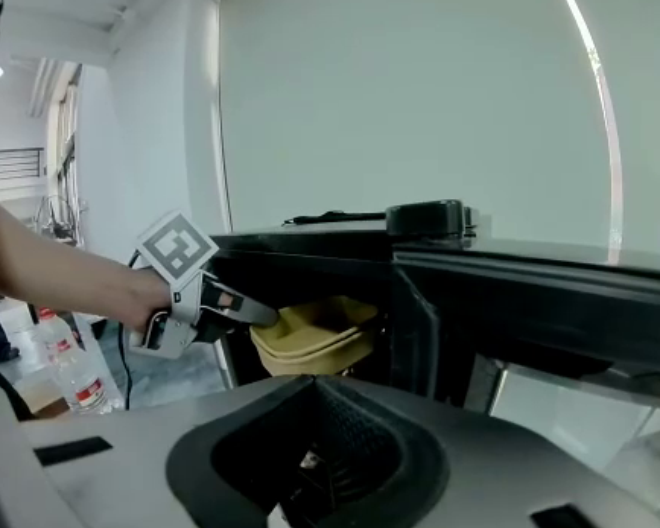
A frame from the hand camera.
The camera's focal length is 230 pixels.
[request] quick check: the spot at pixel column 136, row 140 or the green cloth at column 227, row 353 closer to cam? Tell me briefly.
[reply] No green cloth in view, so I can't say.
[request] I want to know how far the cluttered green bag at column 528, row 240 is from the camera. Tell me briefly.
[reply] The camera can't see the cluttered green bag from here.
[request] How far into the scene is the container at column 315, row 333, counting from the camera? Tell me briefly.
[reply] Roughly 32.8 cm from the viewpoint.
